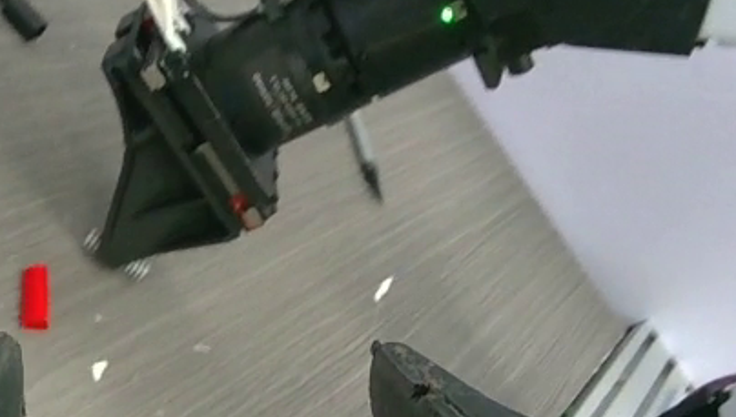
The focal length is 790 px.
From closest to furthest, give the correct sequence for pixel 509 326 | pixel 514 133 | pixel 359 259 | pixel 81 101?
pixel 81 101 < pixel 359 259 < pixel 509 326 < pixel 514 133

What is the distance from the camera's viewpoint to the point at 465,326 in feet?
1.936

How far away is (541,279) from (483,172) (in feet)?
0.349

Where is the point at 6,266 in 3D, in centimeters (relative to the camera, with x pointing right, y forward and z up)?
(-17.1, 34.8, -2.7)

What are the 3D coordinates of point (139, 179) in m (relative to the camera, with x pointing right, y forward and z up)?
(-0.104, 0.347, 0.014)

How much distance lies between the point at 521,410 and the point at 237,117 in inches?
14.03

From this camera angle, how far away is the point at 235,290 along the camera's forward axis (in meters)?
0.446

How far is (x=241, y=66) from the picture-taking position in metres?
0.320

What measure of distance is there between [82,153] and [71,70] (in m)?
0.059

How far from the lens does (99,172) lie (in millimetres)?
418

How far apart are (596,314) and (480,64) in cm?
47.1

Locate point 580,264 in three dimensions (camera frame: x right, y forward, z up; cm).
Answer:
(18.9, 77.2, -5.3)

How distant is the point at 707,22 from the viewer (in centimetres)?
29.1

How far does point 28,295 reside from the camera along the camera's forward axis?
13.46 inches

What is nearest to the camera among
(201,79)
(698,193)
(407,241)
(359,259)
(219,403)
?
(201,79)

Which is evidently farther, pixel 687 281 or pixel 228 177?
pixel 687 281

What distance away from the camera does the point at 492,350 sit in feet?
1.970

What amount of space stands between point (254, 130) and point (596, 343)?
1.564 feet

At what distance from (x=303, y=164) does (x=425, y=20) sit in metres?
0.253

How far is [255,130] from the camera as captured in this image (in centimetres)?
33.4

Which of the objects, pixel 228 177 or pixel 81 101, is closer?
pixel 228 177

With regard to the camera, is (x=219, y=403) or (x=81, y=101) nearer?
(x=219, y=403)

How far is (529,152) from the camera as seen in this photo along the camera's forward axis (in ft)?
2.595
